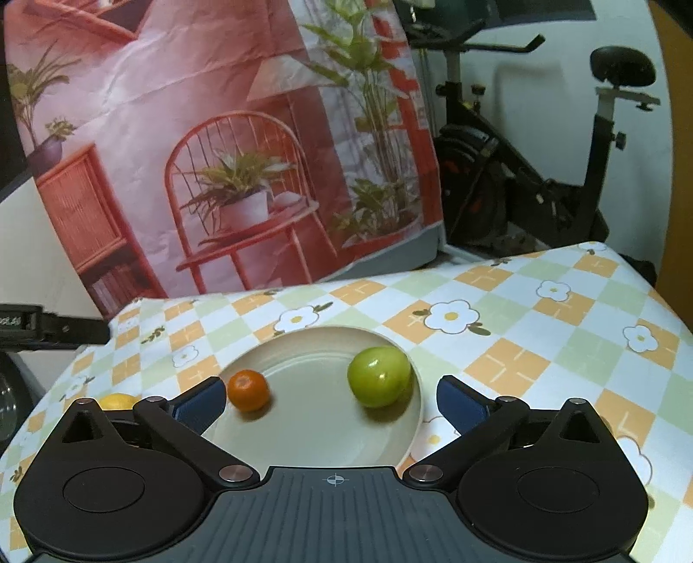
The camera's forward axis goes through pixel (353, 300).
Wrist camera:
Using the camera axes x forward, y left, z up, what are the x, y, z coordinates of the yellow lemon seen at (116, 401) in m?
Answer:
0.252, 0.209, -0.095
